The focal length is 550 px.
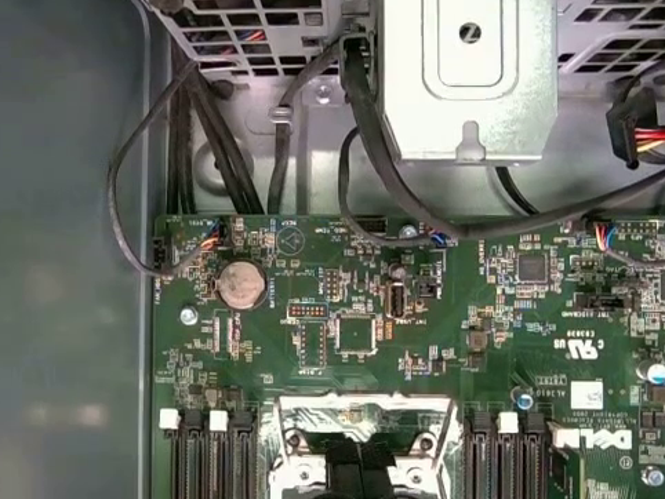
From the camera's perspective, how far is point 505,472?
0.751ft

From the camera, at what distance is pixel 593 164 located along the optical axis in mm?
246

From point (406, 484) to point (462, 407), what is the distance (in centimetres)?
4.0

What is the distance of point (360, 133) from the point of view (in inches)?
6.47

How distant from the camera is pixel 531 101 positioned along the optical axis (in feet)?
0.499

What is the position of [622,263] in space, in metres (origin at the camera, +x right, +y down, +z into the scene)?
(0.121, 0.006, 0.232)

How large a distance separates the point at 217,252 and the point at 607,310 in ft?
0.543

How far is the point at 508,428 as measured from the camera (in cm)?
21.4

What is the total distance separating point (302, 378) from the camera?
23.4 cm

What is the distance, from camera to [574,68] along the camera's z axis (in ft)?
0.764

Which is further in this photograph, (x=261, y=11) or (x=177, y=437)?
(x=177, y=437)

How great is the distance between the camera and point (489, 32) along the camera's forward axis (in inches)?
6.00

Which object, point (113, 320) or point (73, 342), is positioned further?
point (113, 320)

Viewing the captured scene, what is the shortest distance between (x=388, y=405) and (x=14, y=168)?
160 millimetres

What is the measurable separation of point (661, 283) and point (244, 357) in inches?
7.00

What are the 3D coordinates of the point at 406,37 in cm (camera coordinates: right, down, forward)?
(2.1, -6.0, 15.3)

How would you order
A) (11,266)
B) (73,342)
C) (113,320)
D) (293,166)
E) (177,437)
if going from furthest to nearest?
1. (293,166)
2. (177,437)
3. (113,320)
4. (73,342)
5. (11,266)
